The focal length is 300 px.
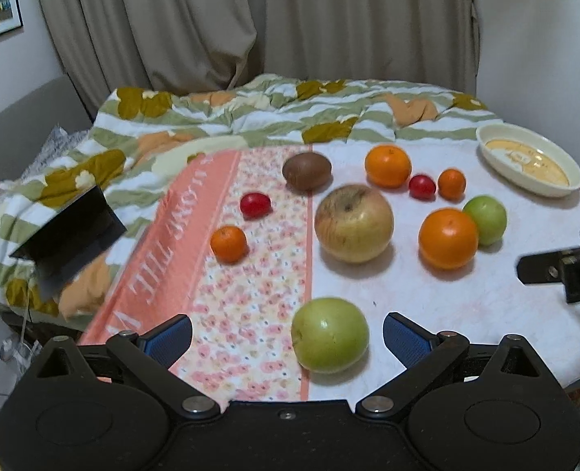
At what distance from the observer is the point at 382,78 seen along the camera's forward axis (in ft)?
4.540

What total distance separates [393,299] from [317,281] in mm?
70

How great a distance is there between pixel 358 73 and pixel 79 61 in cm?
149.1

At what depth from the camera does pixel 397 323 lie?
12.5 centimetres

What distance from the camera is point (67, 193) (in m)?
0.773

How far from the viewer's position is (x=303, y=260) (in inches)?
11.50

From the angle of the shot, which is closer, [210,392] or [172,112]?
[210,392]

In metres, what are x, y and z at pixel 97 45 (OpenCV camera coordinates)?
(-0.987, -0.996, 1.106)

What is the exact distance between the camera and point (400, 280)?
0.854ft

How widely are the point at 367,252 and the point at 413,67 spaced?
153.1 cm

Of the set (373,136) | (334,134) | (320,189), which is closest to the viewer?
(320,189)

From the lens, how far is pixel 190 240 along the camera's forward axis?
331 mm

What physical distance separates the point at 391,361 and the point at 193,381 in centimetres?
15.4

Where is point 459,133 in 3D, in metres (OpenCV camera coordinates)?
(0.547, -0.333, 0.836)

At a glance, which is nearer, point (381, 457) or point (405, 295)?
point (381, 457)

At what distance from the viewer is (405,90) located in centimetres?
114.6

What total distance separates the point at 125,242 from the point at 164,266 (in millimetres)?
431

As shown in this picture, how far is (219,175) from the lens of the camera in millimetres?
420

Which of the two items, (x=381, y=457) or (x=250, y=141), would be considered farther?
(x=250, y=141)

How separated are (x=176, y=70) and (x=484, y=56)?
58.63 inches

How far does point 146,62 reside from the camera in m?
1.197

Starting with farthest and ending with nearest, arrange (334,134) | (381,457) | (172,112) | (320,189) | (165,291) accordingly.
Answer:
(172,112)
(334,134)
(320,189)
(165,291)
(381,457)

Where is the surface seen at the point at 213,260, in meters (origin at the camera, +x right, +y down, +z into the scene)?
(-0.078, 0.026, 0.305)
